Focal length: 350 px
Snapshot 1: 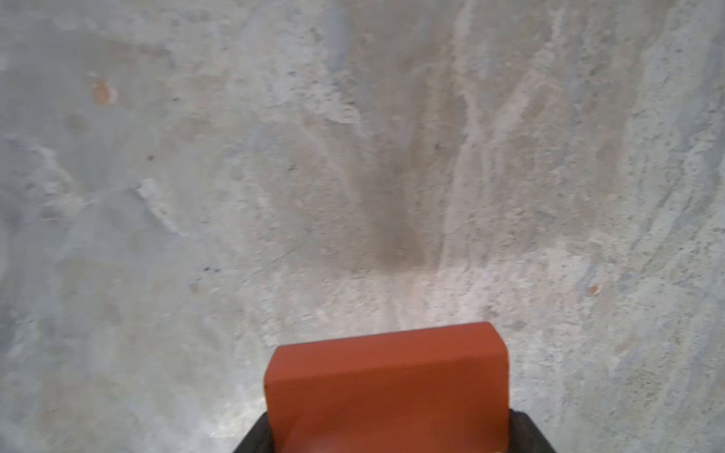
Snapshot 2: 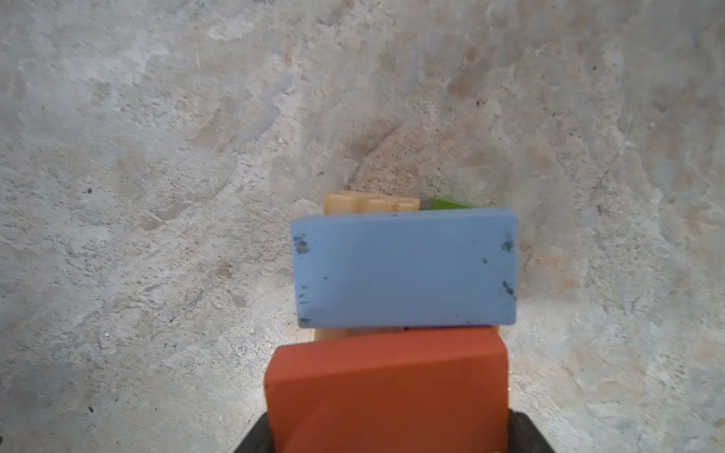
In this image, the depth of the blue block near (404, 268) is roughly 95 mm.
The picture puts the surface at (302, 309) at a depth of 101 mm.
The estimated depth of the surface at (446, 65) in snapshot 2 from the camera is 127 mm.
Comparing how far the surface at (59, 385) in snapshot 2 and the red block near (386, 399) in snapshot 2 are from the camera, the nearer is the red block near (386, 399) in snapshot 2.
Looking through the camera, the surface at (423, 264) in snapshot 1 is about 141 mm away.
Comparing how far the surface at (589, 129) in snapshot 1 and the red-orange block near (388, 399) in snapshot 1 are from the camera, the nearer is the red-orange block near (388, 399) in snapshot 1.
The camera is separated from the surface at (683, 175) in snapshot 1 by 128 mm.
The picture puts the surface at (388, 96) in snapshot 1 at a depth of 132 mm.
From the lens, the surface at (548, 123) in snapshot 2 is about 125 mm away.
